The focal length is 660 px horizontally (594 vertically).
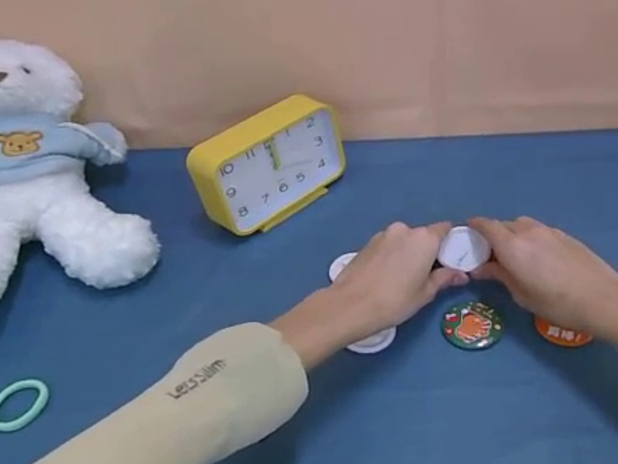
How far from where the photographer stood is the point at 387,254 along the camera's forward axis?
48.5 centimetres

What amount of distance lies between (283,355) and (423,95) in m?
0.407

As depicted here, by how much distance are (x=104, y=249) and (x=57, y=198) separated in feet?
0.304

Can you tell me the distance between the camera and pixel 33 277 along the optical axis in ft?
2.105

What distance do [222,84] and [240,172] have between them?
0.151 meters

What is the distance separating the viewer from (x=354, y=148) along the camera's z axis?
72.7cm

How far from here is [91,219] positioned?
1.969 feet

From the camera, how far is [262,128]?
59.7 cm

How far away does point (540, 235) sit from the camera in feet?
1.587

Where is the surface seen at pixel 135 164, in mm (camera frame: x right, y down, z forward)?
(-199, -87, 785)

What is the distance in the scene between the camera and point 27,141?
63.8 cm

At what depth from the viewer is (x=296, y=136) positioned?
63.7 centimetres

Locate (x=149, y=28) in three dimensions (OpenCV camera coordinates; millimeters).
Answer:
(-155, -220, 649)

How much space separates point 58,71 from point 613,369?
0.584 meters

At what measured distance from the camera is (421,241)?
1.614 ft

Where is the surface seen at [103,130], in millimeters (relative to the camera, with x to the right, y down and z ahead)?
(-210, -117, 697)

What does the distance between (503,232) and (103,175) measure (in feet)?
1.527
